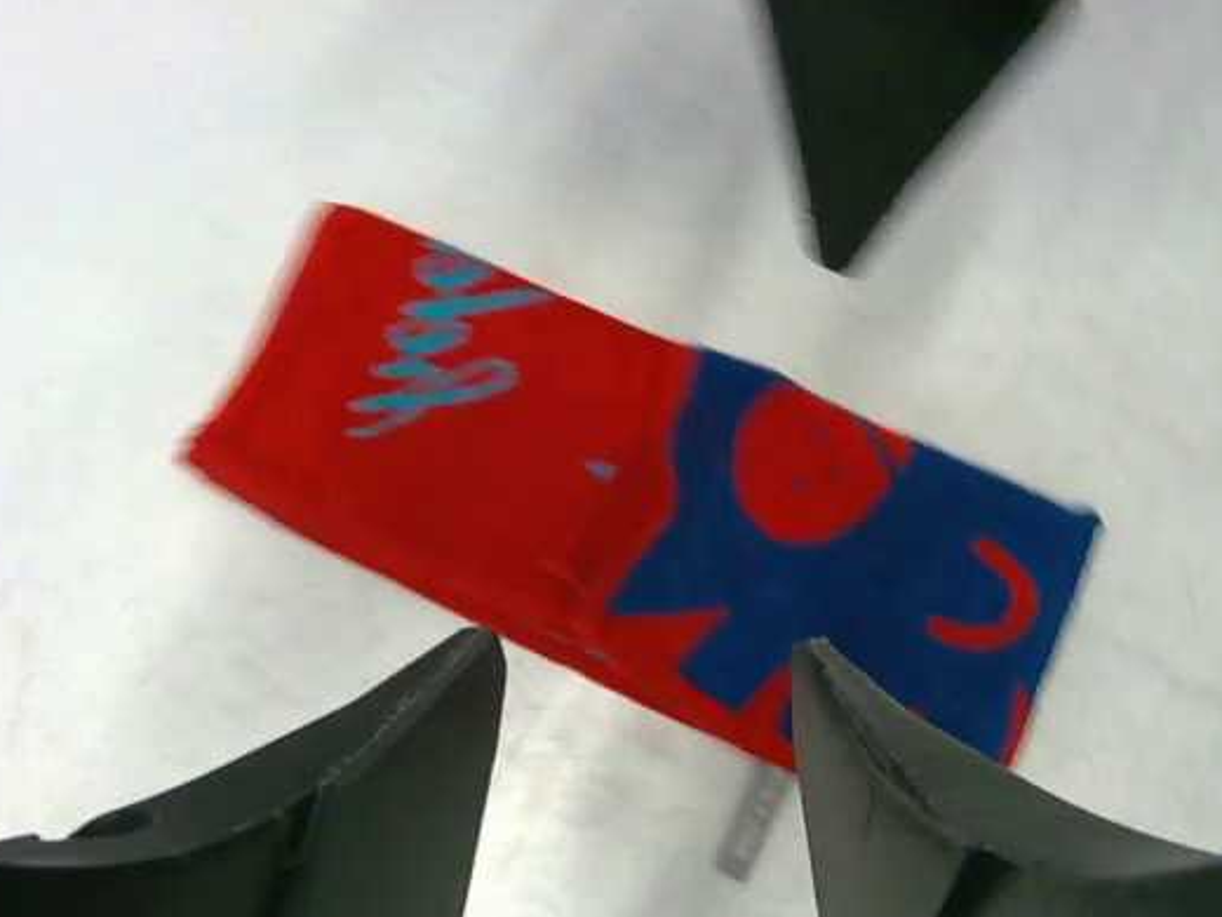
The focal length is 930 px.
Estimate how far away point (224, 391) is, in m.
0.358
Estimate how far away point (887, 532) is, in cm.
33.1
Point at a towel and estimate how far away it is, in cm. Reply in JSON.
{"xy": [628, 499], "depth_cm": 34.1}
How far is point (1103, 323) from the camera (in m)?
0.370
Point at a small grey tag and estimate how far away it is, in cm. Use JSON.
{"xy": [764, 788], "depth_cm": 32.9}
